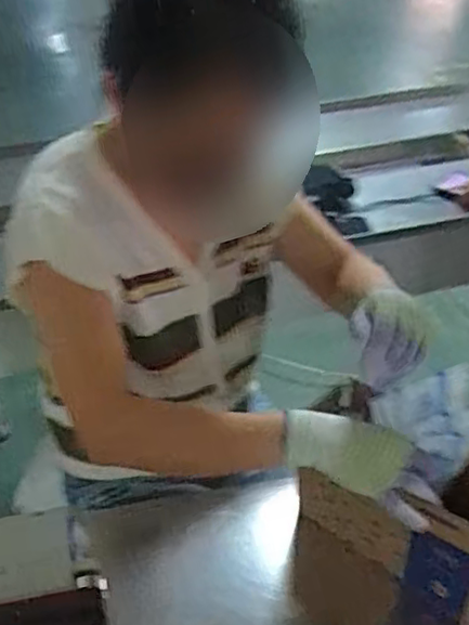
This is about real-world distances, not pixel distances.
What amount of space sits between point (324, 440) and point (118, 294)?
0.298 meters

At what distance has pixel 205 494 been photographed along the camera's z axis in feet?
3.232

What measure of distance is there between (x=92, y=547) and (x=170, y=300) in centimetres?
39.0

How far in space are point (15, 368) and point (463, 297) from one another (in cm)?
89.0

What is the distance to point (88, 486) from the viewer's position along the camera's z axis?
0.982m

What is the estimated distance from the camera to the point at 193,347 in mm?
916

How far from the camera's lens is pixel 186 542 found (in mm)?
953

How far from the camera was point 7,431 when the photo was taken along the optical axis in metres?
1.964

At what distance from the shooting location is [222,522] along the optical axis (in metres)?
0.954

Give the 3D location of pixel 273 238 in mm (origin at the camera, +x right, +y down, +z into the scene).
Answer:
(49, -90, 933)

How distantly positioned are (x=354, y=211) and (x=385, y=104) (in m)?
0.484

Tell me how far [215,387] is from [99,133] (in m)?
0.355

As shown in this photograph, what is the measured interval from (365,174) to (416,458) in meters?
0.871

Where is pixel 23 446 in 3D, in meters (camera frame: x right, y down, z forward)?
(-0.625, 0.399, 2.018)

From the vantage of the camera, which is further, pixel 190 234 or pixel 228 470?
pixel 190 234

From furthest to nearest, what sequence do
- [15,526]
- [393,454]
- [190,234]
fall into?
[190,234]
[15,526]
[393,454]

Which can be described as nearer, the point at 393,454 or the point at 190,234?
the point at 393,454

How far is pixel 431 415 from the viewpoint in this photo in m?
0.710

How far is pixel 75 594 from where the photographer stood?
69.9 cm

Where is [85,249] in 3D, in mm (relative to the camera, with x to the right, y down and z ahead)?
(-169, -68, 805)

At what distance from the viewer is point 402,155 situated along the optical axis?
1.524 metres

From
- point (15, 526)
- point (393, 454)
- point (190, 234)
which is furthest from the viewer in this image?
point (190, 234)
